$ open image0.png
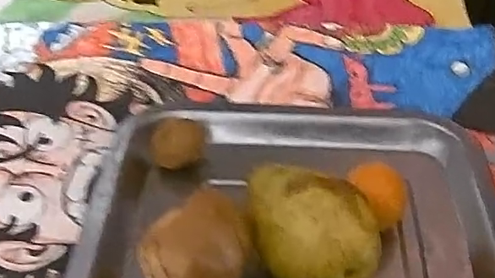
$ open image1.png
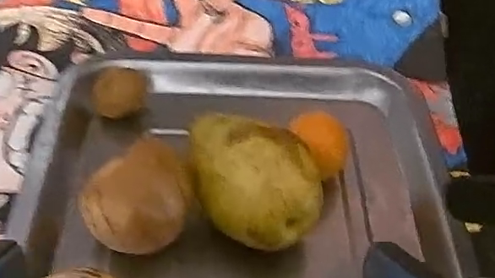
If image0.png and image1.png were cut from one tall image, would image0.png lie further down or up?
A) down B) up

B

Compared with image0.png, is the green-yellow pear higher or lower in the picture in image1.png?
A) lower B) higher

B

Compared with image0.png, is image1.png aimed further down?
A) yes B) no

A

